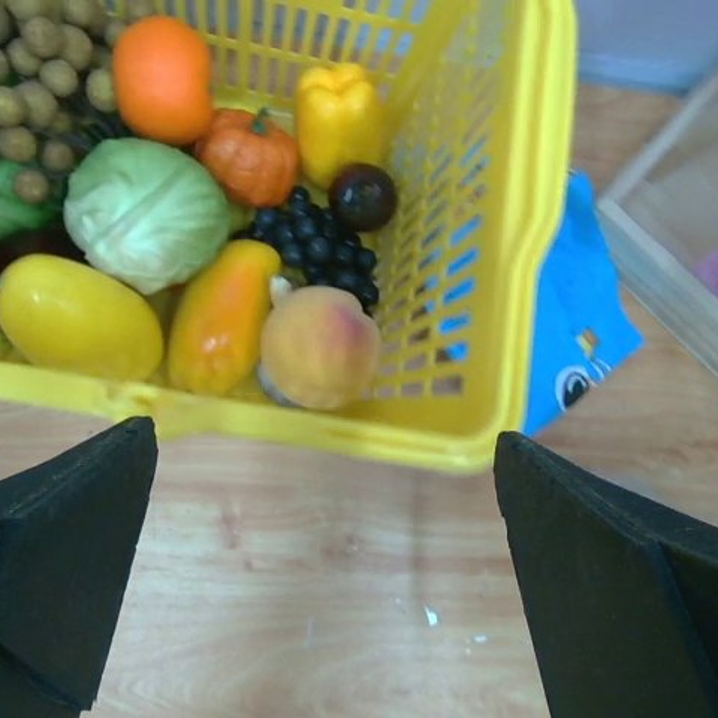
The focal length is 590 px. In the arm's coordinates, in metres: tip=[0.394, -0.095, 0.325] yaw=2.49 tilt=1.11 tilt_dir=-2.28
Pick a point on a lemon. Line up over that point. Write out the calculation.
Lemon: pixel (66, 314)
Spot straight below the gripper: (279, 479)
Offset right in the picture ≈ -0.127 m
Offset up in the picture ≈ 0.081 m
Picture right, in the arm's axes = (cos(yaw), sin(yaw)) = (cos(2.49), sin(2.49)) = (-0.795, 0.606)
Picture up, in the arm's axes = (-sin(yaw), cos(yaw)) = (-0.606, -0.795)
Move = offset right * picture right + offset up * picture up = -0.127 * (-0.795, 0.606) + 0.081 * (-0.606, -0.795) = (0.052, -0.141) m
New position = tip + move = (0.394, -0.095) + (0.052, -0.141) = (0.446, -0.236) m
Distance to move = sqrt(0.052^2 + (-0.141)^2) = 0.150 m
Lined up before the move (within 0.02 m)? 0.150 >= 0.02, so no
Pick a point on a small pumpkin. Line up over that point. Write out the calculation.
Small pumpkin: pixel (252, 157)
Spot straight below the gripper: (279, 479)
Offset right in the picture ≈ -0.032 m
Offset up in the picture ≈ 0.217 m
Picture right, in the arm's axes = (cos(yaw), sin(yaw)) = (cos(2.49), sin(2.49)) = (-0.795, 0.606)
Picture up, in the arm's axes = (-sin(yaw), cos(yaw)) = (-0.606, -0.795)
Move = offset right * picture right + offset up * picture up = -0.032 * (-0.795, 0.606) + 0.217 * (-0.606, -0.795) = (-0.106, -0.192) m
New position = tip + move = (0.394, -0.095) + (-0.106, -0.192) = (0.288, -0.287) m
Distance to move = sqrt((-0.106)^2 + (-0.192)^2) = 0.219 m
Lined up before the move (within 0.02 m)? 0.219 >= 0.02, so no
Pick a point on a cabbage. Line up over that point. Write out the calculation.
Cabbage: pixel (145, 210)
Spot straight below the gripper: (279, 479)
Offset right in the picture ≈ -0.089 m
Offset up in the picture ≈ 0.147 m
Picture right, in the arm's axes = (cos(yaw), sin(yaw)) = (cos(2.49), sin(2.49)) = (-0.795, 0.606)
Picture up, in the arm's axes = (-sin(yaw), cos(yaw)) = (-0.606, -0.795)
Move = offset right * picture right + offset up * picture up = -0.089 * (-0.795, 0.606) + 0.147 * (-0.606, -0.795) = (-0.018, -0.171) m
New position = tip + move = (0.394, -0.095) + (-0.018, -0.171) = (0.376, -0.266) m
Distance to move = sqrt((-0.018)^2 + (-0.171)^2) = 0.172 m
Lined up before the move (within 0.02 m)? 0.172 >= 0.02, so no
